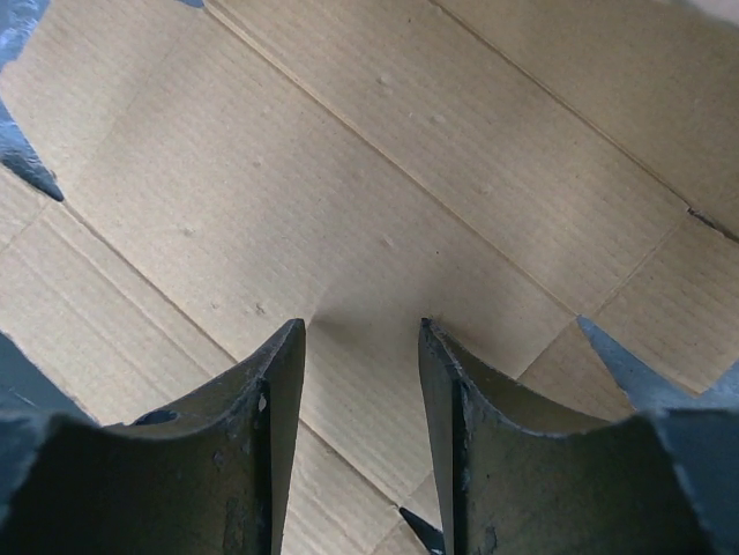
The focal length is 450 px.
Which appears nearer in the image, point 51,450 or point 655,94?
point 51,450

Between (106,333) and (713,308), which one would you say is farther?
(106,333)

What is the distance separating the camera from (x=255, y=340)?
0.163 metres

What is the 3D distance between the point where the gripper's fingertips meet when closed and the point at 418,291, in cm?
2.4

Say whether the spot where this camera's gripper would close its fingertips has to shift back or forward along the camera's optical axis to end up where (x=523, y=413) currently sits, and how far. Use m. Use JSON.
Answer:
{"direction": "back", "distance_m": 0.073}

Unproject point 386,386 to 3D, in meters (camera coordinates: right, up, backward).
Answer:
(0.006, -0.037, -0.156)

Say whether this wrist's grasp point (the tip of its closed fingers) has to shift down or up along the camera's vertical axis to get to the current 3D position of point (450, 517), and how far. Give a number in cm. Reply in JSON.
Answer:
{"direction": "down", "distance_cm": 3.5}

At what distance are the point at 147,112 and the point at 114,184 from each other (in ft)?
0.097

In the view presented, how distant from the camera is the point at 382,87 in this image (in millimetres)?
153

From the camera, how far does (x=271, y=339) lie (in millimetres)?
130

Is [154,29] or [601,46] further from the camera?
[154,29]

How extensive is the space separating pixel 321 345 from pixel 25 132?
5.59 inches

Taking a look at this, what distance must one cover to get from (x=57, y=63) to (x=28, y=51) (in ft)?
0.047

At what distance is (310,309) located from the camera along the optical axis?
160 mm

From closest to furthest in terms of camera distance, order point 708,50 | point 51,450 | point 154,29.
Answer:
point 51,450, point 708,50, point 154,29

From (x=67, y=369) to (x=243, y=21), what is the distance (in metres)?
0.147

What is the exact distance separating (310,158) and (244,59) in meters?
0.043

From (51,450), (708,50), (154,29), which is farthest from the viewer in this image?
(154,29)

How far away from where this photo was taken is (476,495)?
0.077 meters

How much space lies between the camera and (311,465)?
0.160m

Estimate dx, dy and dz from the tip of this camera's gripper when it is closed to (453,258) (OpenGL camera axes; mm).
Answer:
(31, 25, -3)

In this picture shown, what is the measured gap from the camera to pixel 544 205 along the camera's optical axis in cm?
14.7

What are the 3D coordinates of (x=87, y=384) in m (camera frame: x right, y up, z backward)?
(-0.109, -0.041, -0.173)

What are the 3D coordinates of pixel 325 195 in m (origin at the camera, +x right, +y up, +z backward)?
(-0.015, 0.029, -0.158)

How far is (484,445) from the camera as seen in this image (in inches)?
2.82

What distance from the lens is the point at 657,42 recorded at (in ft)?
0.461
